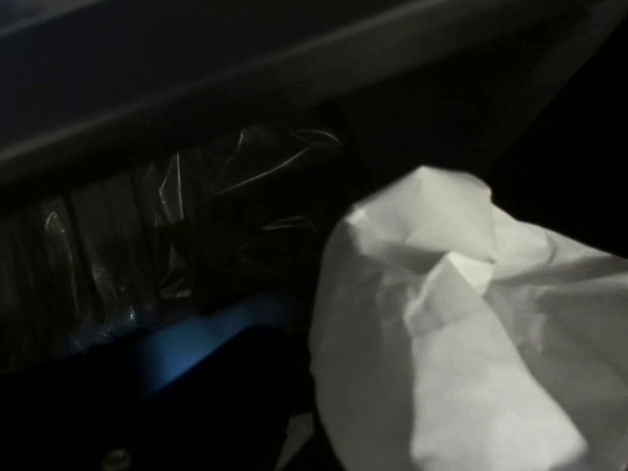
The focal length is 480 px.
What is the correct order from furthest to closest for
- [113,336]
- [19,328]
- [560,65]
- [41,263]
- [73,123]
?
1. [113,336]
2. [41,263]
3. [19,328]
4. [560,65]
5. [73,123]

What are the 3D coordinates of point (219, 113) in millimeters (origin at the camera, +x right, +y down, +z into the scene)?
(-15, -19, 75)

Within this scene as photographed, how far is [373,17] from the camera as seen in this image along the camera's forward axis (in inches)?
2.85

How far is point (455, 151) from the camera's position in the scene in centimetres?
28.8

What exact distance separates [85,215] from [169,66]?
0.415 m

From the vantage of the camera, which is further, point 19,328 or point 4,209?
point 19,328

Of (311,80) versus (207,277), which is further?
(207,277)

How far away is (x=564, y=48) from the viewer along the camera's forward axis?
0.601ft

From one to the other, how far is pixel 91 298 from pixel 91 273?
24mm

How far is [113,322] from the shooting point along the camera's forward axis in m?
0.441

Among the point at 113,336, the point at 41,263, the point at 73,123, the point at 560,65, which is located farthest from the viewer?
the point at 113,336

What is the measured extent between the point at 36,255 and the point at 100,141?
390 millimetres

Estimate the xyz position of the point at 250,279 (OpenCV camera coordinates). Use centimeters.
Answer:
(-6.1, 4.2, 45.4)

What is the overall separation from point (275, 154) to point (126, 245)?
6.50 inches

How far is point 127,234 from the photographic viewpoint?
17.32 inches

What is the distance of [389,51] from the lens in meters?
0.077

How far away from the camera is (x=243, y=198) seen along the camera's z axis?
451 mm

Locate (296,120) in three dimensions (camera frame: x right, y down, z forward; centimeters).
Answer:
(-1.7, -11.0, 45.6)

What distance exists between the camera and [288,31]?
7.1cm

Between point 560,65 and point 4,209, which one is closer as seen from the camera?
point 4,209

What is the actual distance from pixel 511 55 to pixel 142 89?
0.556 feet

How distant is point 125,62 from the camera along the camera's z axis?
0.226ft

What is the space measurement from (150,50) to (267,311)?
409 millimetres
